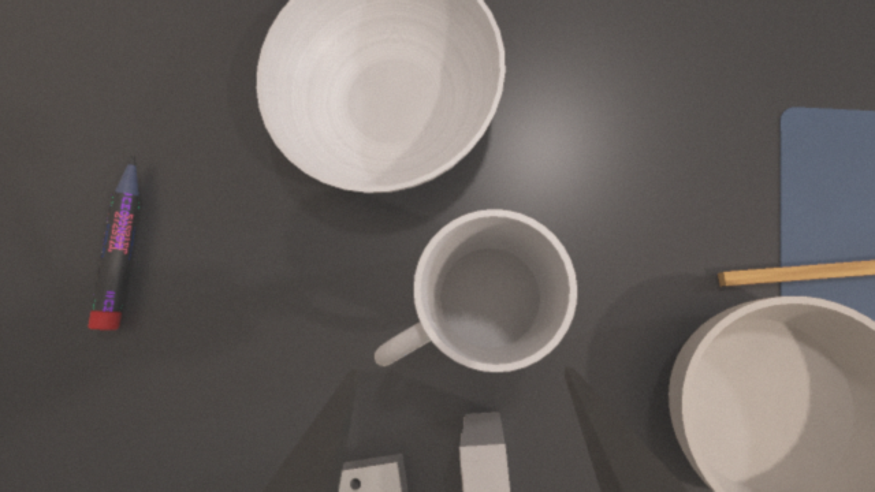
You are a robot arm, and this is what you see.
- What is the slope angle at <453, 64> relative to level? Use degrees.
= 32
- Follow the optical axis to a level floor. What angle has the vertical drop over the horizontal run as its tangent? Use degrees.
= 80
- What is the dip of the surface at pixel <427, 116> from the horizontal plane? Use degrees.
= 2
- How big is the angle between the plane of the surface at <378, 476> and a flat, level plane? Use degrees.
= 0
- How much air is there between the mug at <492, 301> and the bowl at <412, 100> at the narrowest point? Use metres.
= 0.043
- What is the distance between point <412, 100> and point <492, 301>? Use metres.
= 0.156
